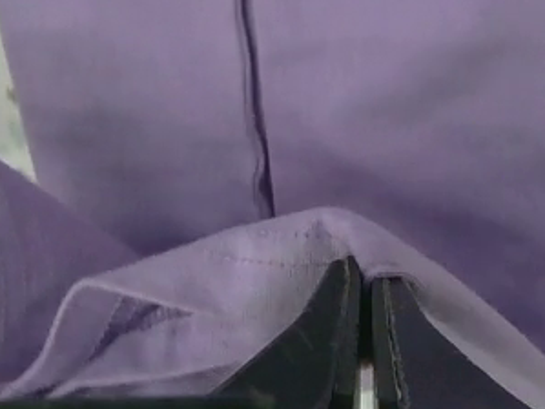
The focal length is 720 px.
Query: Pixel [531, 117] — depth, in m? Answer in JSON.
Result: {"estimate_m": 0.20}
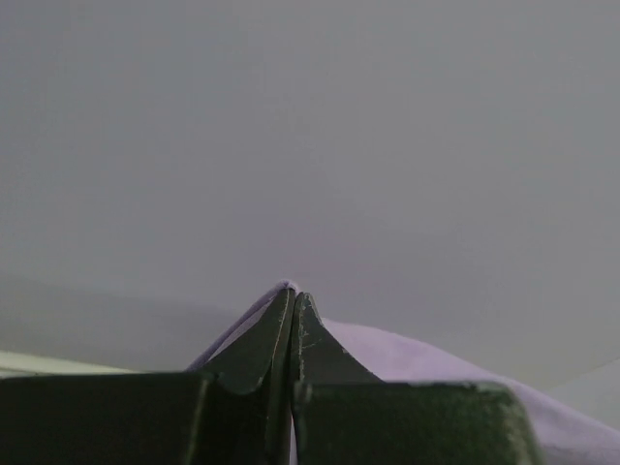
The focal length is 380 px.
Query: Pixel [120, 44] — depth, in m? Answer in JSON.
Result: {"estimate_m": 0.25}
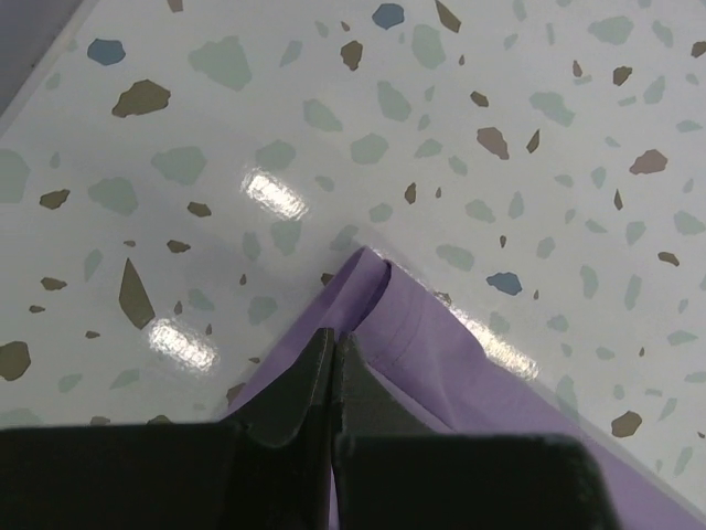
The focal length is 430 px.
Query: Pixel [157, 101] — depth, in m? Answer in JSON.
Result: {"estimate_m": 0.20}
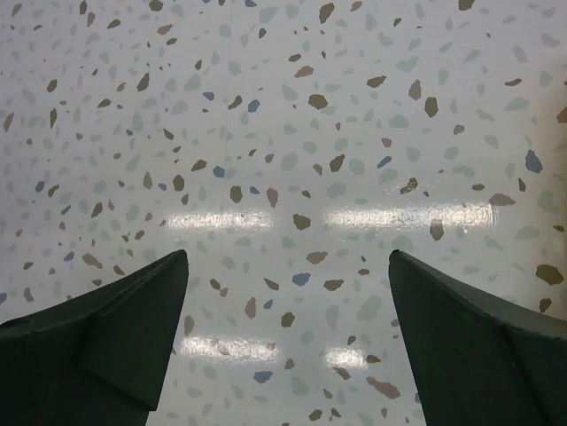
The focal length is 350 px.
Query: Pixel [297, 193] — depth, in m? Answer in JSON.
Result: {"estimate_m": 0.36}
